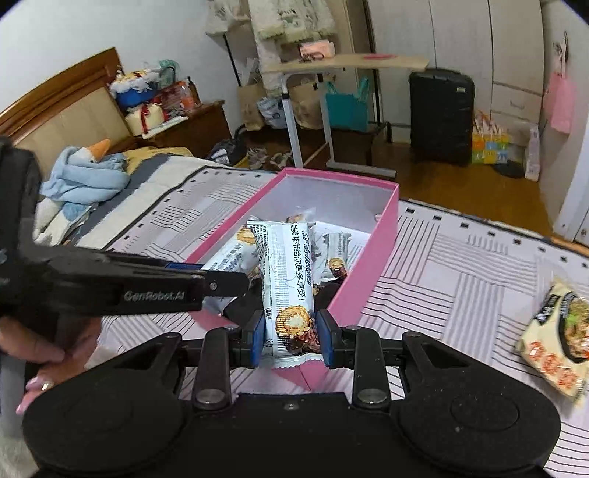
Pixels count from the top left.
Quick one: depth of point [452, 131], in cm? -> roughly 118.2 centimeters
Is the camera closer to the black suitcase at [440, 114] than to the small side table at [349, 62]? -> no
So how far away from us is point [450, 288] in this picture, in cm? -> roughly 34.6 centimeters
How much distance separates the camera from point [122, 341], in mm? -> roughly 382 millimeters
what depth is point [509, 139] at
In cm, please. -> roughly 112.3 centimeters
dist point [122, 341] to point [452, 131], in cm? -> roughly 162.5 centimeters
